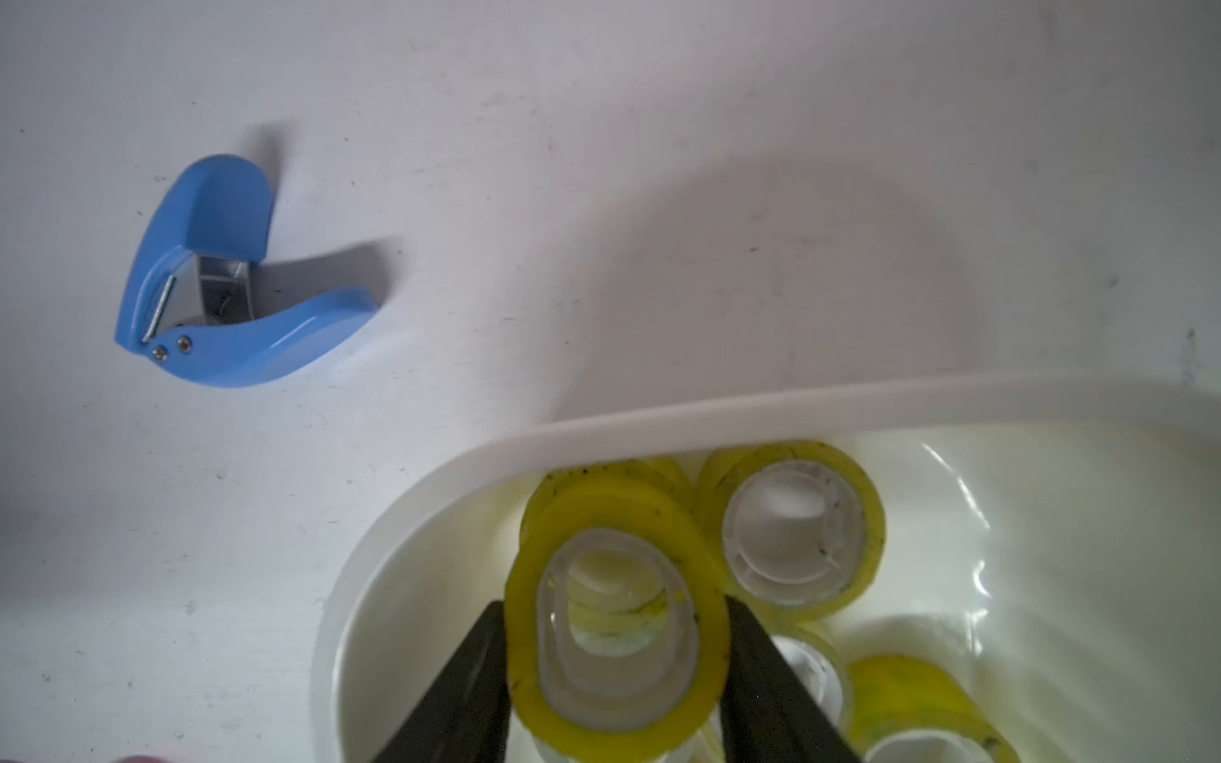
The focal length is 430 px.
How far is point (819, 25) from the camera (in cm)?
11.3
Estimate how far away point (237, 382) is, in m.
0.12
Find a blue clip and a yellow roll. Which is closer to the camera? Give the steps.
Blue clip: at (205, 236), depth ≈ 11.4 cm
Yellow roll: at (620, 507), depth ≈ 7.5 cm
Compare the depths: 7.5 < 11.4
Closer to the camera: yellow roll
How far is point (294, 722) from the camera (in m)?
0.15
